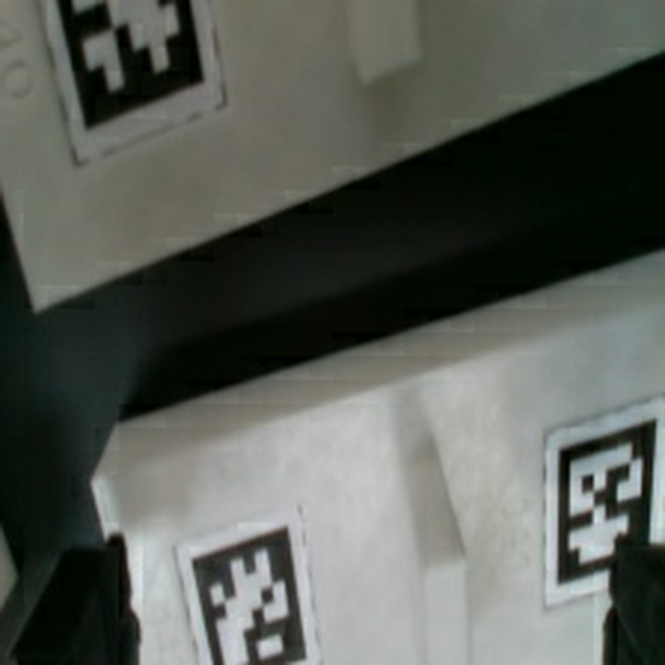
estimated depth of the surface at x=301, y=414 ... 90 mm
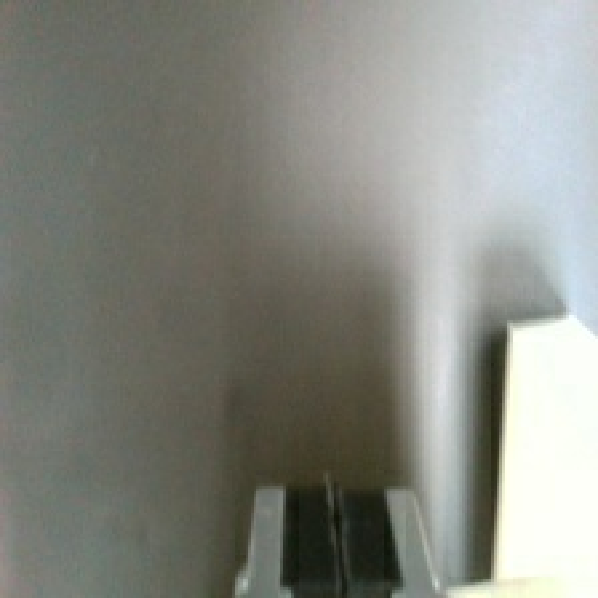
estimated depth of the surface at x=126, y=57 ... 110 mm
